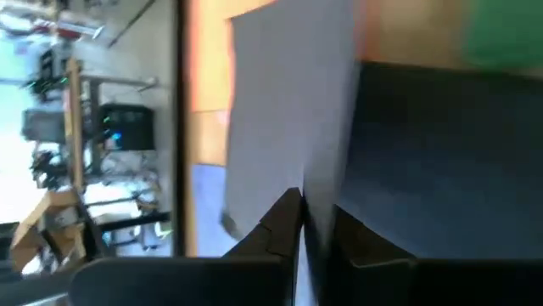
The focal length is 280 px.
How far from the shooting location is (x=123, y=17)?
3749mm

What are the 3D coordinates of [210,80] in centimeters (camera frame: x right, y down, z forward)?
(-8.8, -10.5, 38.6)

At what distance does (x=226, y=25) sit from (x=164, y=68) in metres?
2.706

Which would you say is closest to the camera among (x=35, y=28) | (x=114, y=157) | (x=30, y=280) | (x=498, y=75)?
(x=498, y=75)

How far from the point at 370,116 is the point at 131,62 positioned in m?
4.050

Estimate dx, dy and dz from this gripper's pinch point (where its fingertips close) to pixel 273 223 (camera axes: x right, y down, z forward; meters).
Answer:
(-0.010, -0.001, -0.035)

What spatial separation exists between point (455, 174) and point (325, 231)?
0.132 metres

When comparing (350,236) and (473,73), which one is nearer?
(350,236)

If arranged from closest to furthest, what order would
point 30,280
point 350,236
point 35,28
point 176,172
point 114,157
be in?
1. point 350,236
2. point 176,172
3. point 30,280
4. point 114,157
5. point 35,28

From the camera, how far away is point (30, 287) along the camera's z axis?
2.180 ft

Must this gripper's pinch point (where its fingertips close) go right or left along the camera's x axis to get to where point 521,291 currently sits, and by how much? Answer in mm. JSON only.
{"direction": "right", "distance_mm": 21}

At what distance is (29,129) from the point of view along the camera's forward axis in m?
3.220

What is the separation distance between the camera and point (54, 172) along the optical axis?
2.945 meters

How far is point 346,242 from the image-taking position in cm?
6.4

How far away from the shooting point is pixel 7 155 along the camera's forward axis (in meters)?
3.147

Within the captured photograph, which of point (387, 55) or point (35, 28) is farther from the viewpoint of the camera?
point (35, 28)

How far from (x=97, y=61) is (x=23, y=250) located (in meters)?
4.055

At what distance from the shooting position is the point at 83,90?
2.843 meters

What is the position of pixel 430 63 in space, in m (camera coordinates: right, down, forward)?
(0.099, -0.058, 0.171)

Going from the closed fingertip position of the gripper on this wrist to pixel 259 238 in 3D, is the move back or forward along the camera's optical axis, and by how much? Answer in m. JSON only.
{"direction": "back", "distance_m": 0.043}

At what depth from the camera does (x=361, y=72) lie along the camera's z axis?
0.208 meters

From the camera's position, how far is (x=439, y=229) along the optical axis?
0.171 metres

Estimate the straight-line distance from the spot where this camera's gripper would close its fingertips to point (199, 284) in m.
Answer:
0.078

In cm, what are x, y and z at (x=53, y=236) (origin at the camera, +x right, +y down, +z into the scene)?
(-89.3, 33.2, 110.3)

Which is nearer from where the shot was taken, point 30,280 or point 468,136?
point 468,136

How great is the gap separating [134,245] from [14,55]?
304.1cm

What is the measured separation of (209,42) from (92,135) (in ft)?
9.901
